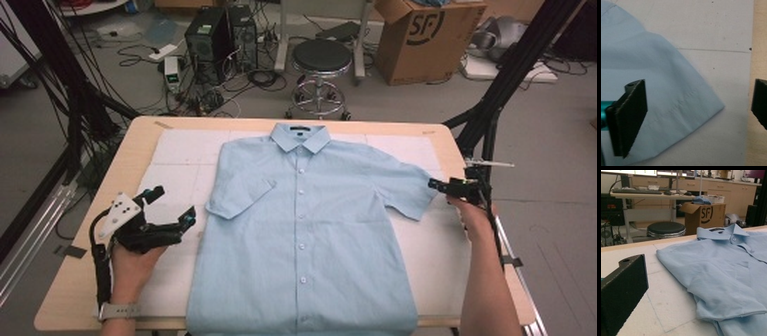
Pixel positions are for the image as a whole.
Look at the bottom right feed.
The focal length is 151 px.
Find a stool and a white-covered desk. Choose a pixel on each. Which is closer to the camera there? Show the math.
Stool: pixel (665, 230), depth ≈ 119.0 cm
White-covered desk: pixel (601, 263), depth ≈ 29.6 cm
Depths: 29.6 < 119.0
Closer to the camera: white-covered desk
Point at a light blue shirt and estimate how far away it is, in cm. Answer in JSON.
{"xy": [751, 263], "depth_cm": 33.8}
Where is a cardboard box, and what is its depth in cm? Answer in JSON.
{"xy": [705, 215], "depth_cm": 188.2}
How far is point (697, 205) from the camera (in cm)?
177.4
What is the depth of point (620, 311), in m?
0.07
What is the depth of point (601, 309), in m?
0.06
